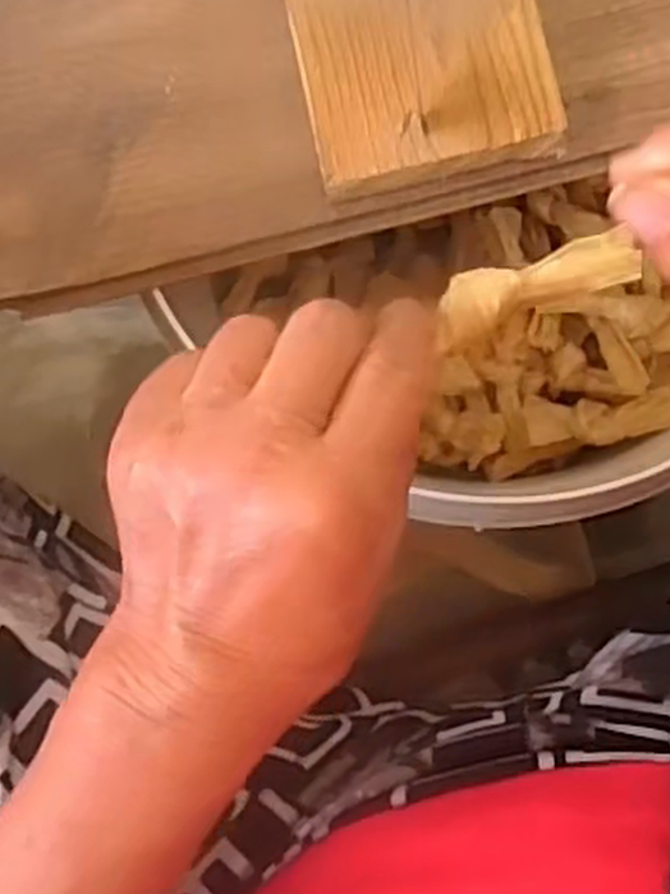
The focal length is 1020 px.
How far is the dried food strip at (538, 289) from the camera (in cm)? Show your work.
Edges: (439, 325), (638, 246)
Physical size: about 6.4 cm
Size in the image = sqrt((638 - 439)^2 + (325 - 246)^2) = 214 px
Distance = focal length * physical size / size in the image = 1020 * 6.4 / 214 = 30.5 cm
